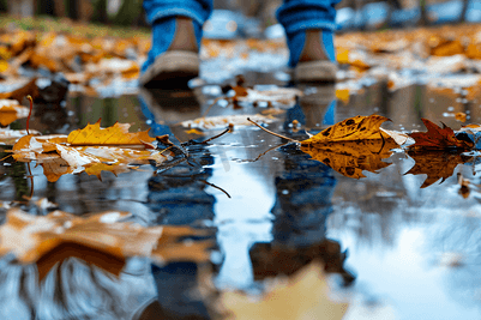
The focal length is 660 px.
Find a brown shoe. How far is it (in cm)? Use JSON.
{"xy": [175, 59], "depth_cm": 113.0}
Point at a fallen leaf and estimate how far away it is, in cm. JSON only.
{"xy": [91, 240], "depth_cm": 46.1}
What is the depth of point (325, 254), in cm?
45.6
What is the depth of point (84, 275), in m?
0.440
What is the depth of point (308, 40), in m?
1.263
